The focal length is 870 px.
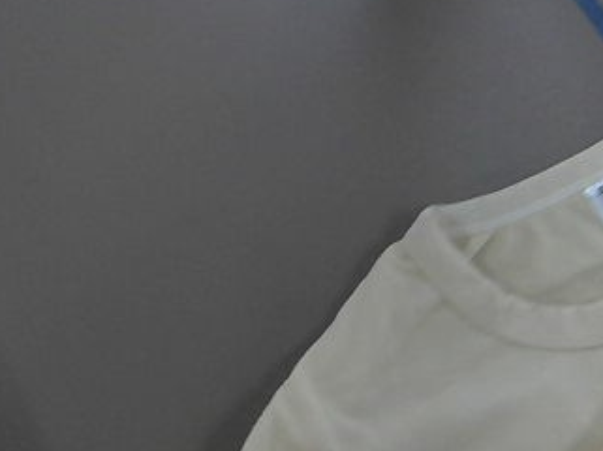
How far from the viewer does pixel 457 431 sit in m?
0.357

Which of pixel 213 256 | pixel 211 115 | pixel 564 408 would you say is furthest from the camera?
pixel 211 115

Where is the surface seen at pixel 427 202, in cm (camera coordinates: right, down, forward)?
(5.6, -1.1, 39.4)

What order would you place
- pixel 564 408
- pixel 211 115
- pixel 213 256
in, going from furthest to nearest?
pixel 211 115
pixel 213 256
pixel 564 408

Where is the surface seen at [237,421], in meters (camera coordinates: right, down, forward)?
(-0.026, 0.080, 0.361)

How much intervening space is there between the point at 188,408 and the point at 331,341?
65 millimetres

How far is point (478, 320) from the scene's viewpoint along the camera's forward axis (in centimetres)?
37.3

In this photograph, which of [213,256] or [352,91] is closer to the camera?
[213,256]

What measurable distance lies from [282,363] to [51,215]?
0.412 ft

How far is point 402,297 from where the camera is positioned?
1.236 ft

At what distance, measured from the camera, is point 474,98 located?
1.352 feet

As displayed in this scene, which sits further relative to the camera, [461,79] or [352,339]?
[461,79]

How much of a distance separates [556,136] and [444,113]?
0.171 feet

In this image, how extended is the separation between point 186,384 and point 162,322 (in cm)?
2.9

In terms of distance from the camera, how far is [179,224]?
0.393 metres

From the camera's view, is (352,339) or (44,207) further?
(44,207)

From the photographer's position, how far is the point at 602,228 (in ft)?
1.271

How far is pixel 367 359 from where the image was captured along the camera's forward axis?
36.8cm

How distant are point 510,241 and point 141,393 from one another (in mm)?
171

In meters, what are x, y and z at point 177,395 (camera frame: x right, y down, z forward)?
(-0.052, 0.071, 0.365)

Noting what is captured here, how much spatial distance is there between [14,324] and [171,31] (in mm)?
160

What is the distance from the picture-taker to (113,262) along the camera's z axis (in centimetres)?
38.7

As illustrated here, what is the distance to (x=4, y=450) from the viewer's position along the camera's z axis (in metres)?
0.359
